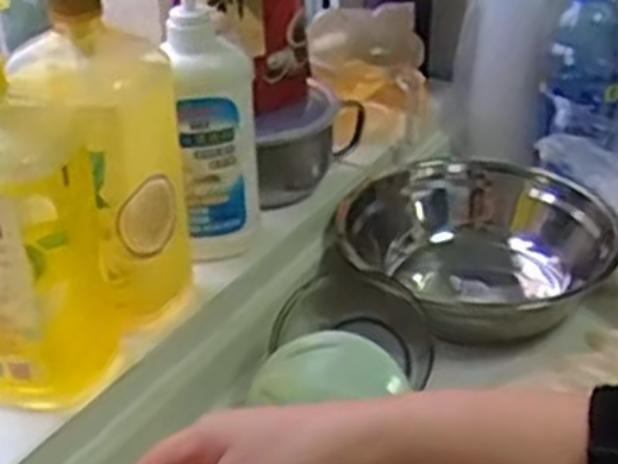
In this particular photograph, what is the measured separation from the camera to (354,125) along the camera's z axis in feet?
3.077

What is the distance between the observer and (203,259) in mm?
796

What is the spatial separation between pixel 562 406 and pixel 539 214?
60.7 centimetres

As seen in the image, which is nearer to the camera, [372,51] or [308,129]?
[308,129]

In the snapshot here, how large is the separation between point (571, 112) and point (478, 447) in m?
0.665

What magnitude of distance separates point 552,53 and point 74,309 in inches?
22.36

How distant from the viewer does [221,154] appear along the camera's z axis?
77.6 cm

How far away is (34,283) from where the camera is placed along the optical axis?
2.024 ft

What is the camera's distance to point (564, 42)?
97.2 cm

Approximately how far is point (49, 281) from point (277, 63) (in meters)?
0.339

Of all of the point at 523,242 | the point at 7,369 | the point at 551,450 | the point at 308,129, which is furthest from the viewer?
the point at 523,242

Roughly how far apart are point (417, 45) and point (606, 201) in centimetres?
23.4

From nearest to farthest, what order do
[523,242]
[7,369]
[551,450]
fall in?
[551,450] < [7,369] < [523,242]

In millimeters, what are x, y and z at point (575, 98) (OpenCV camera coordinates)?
(268, -134, 986)

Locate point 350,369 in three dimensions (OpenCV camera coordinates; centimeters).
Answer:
(3.0, 9.9, 71.1)

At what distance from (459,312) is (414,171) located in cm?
18.7

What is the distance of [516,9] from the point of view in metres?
0.995

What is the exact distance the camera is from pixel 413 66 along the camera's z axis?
3.109 ft

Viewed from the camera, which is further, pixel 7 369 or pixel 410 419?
pixel 7 369

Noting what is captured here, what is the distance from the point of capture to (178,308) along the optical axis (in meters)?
0.767

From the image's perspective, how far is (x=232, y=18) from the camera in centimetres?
81.5

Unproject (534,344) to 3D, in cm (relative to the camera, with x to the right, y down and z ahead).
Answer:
(19.9, 9.9, 87.0)

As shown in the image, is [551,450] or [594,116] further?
[594,116]
